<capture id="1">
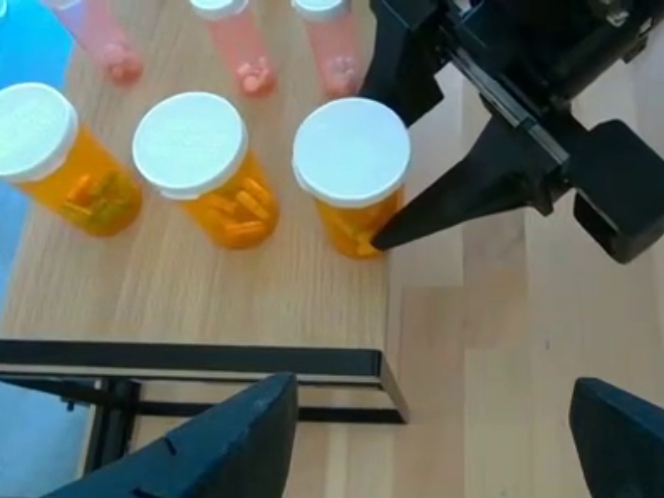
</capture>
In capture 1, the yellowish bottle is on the left.
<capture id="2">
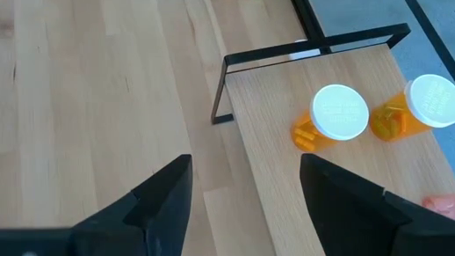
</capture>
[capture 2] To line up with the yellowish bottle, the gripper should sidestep right.
